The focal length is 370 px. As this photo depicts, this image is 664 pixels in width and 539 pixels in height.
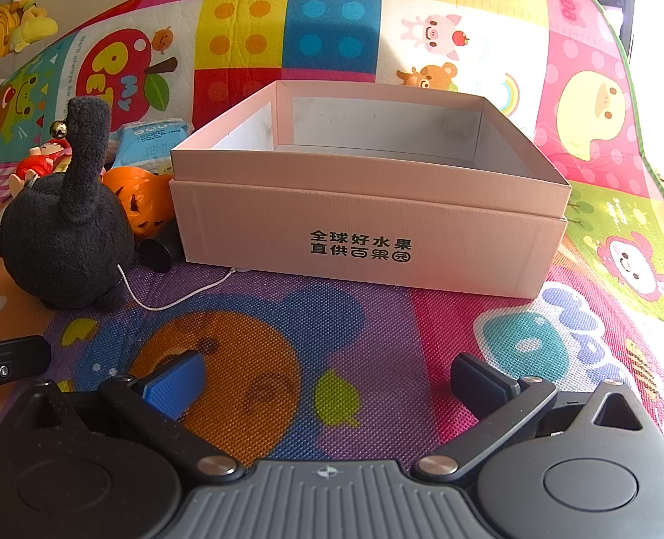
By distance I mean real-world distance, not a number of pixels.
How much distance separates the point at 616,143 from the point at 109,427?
0.573 meters

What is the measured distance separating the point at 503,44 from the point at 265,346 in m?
0.402

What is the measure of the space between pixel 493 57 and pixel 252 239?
1.147 feet

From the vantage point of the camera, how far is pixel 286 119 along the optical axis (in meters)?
0.333

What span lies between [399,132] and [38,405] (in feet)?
1.099

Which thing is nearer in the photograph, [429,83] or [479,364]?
[479,364]

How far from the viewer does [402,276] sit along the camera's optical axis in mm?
190

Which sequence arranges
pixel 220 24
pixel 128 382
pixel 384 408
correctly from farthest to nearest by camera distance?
pixel 220 24
pixel 384 408
pixel 128 382

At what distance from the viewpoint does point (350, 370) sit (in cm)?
15.4

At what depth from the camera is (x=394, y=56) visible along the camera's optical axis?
347 millimetres

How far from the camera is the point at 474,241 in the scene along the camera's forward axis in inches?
6.75

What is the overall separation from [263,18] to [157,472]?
41.6 centimetres

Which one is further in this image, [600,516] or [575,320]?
[575,320]

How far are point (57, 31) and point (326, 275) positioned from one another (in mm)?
1417

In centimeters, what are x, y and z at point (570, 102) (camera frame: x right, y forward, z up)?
(29.5, 35.9, 20.5)

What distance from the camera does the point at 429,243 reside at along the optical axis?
0.580ft

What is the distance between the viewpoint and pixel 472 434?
6.6 cm

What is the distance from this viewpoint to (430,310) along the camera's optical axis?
0.601 ft

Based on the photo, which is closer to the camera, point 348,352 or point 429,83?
point 348,352

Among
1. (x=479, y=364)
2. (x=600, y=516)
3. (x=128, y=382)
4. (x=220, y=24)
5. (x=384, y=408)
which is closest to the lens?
(x=600, y=516)

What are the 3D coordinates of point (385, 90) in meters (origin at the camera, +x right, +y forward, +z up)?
(0.049, 0.311, 0.163)

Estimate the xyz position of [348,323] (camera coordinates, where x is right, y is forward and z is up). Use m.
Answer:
(0.008, 0.176, -0.026)

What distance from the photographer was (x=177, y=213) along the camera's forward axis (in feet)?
0.586
